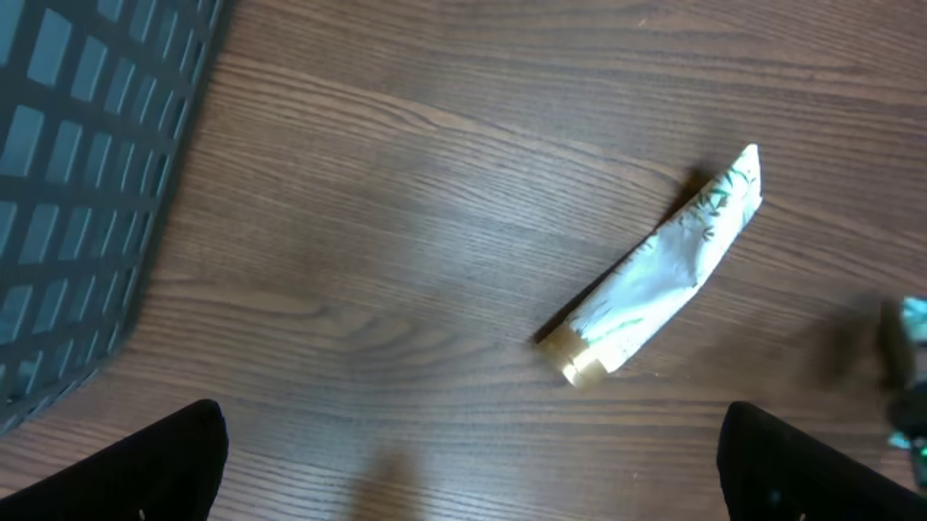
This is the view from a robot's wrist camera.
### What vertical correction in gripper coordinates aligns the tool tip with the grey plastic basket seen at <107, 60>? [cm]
up by 6.2 centimeters

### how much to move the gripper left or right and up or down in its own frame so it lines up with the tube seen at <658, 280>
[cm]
right by 13.8 centimeters, then down by 8.7 centimeters

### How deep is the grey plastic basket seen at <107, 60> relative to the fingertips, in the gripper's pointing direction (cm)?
16.2 centimeters

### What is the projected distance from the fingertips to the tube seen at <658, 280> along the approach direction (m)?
0.225 meters

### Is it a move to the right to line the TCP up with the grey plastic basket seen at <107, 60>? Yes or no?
no

